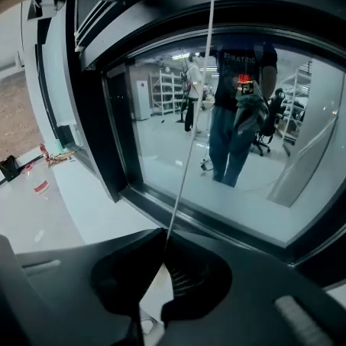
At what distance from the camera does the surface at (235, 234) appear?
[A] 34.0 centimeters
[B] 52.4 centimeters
B
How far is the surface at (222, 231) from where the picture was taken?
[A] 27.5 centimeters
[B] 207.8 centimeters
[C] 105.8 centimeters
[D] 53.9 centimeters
D
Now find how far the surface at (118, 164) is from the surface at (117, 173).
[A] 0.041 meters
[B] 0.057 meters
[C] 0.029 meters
B
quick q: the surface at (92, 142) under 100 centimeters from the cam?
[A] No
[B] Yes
B
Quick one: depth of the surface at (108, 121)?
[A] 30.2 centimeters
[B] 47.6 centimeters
B
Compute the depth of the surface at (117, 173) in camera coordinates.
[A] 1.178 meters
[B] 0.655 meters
B
